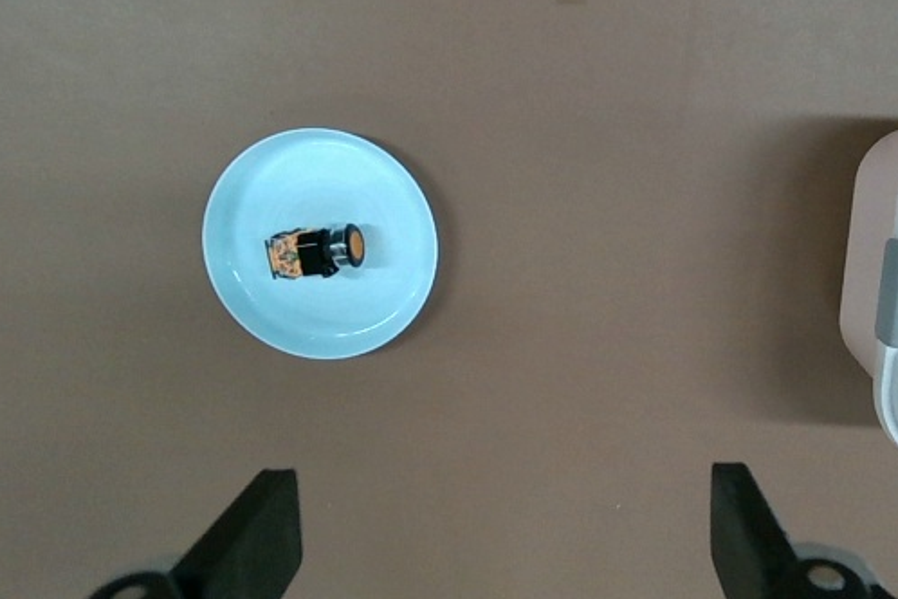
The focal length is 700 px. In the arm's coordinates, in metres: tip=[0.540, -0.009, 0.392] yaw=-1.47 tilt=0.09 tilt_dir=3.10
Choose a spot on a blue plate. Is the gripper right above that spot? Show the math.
Blue plate: at (309, 177)
Spot straight below the gripper: (547, 206)
Offset right in the image ≈ -0.188 m
Offset up in the image ≈ 0.028 m
Image right, in the arm's axes = (cos(yaw), sin(yaw)) = (cos(-1.47), sin(-1.47)) = (0.101, -0.995)
Image up, in the arm's axes = (-sin(yaw), cos(yaw)) = (0.995, 0.101)
Move = offset right * image right + offset up * image up = -0.188 * (0.101, -0.995) + 0.028 * (0.995, 0.101) = (0.009, 0.190) m
New position = tip + move = (0.540, -0.009) + (0.009, 0.190) = (0.549, 0.181) m
Length of the move = sqrt(0.009^2 + 0.190^2) = 0.190 m
Lined up (within 0.02 m)? 0.190 >= 0.02, so no
